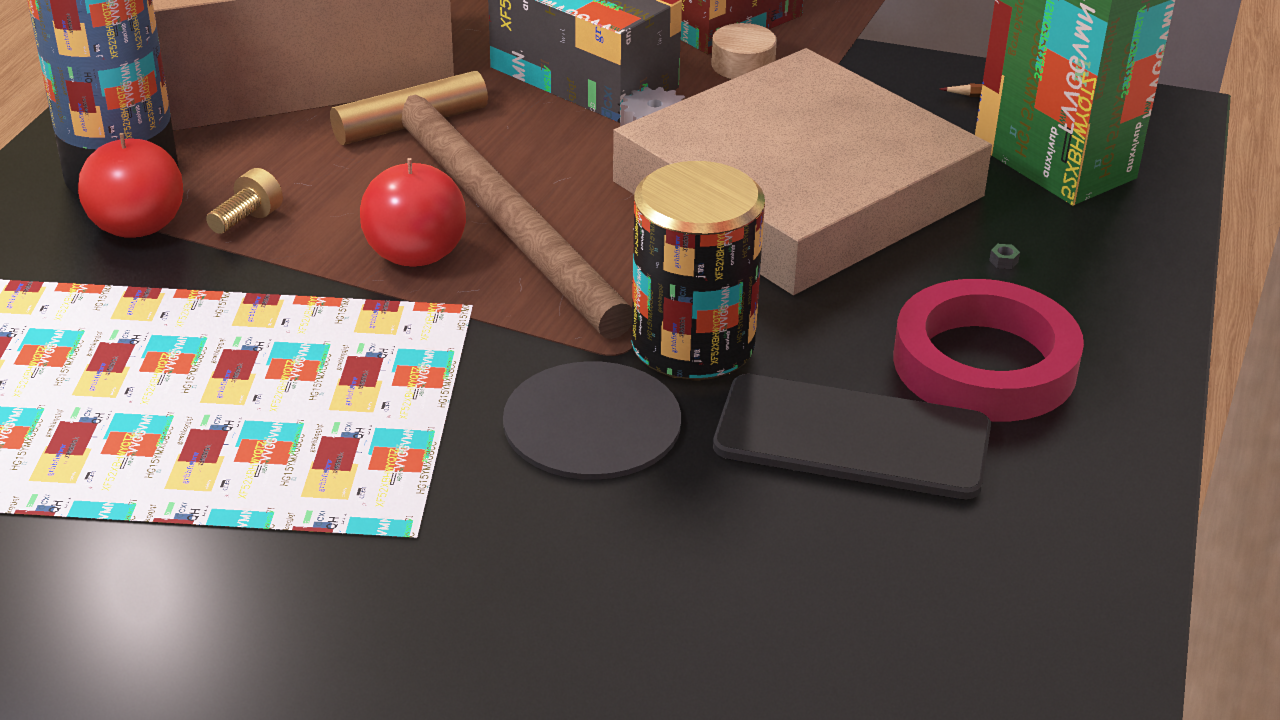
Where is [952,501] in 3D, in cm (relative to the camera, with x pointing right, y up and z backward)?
(17.0, -7.7, -99.7)

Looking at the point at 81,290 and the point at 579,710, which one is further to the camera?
the point at 81,290

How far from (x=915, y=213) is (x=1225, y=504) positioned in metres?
0.420

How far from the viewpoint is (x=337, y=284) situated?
45.22 inches

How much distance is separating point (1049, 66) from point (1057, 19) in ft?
0.112

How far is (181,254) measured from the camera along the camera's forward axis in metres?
1.172

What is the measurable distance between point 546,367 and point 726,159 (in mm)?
207

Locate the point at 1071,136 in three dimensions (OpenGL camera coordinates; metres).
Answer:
(0.286, 0.148, -1.214)

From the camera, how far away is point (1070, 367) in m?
1.055

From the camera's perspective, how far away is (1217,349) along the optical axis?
2170mm

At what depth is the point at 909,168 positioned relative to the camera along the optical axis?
46.83 inches

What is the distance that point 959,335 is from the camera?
1.118m

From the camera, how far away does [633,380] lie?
107.0 centimetres

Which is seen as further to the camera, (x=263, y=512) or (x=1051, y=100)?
(x=1051, y=100)

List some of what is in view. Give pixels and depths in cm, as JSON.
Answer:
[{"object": "phone", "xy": [854, 436], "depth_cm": 102.7}, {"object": "box", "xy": [816, 161], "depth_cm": 119.4}]

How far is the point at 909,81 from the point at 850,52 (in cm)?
6.0

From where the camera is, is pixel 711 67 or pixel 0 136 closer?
pixel 711 67

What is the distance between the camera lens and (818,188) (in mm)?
1168
